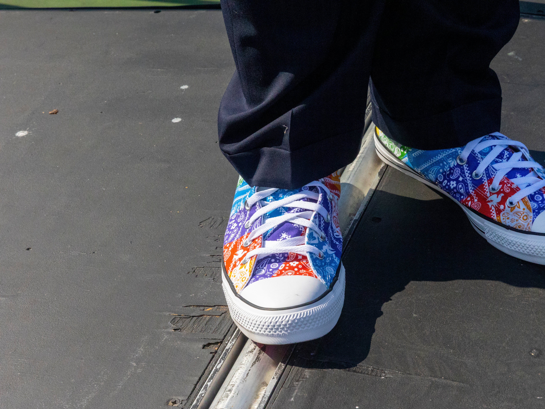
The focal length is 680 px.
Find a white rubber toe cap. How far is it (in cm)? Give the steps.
Position in the image: (283, 291)
Edges: (240, 295), (326, 287)
Size in the image = √((326 - 240)² + (295 - 287)²) = 86 px
Actual size ≈ 8.0 cm
Depth = focal length · actual size / size in the image = 680 · 8.0 / 86 = 63.3 cm
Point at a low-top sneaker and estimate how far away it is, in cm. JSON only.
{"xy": [508, 197], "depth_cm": 70.7}
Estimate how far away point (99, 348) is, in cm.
64.2
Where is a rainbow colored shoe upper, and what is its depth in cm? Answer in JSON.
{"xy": [483, 184], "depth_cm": 72.4}
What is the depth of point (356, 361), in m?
0.619
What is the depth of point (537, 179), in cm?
71.3
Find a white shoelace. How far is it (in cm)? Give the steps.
Position in the image: (505, 167)
Edges: (467, 145), (543, 186)
Size in the image = √((543 - 467)² + (186 - 145)²) = 86 px
Actual size ≈ 9.3 cm
Depth = focal length · actual size / size in the image = 680 · 9.3 / 86 = 73.5 cm
